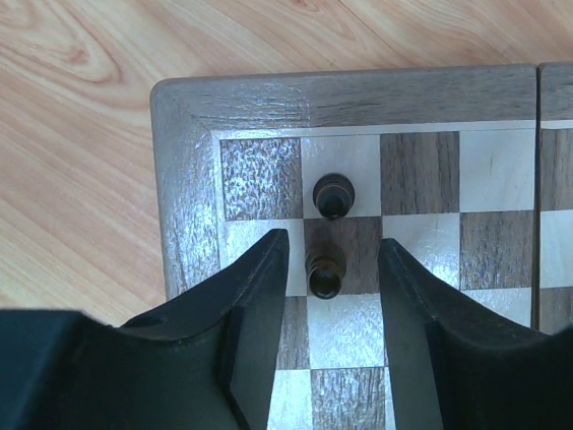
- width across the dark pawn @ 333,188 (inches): 0.6
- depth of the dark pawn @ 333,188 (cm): 15.8
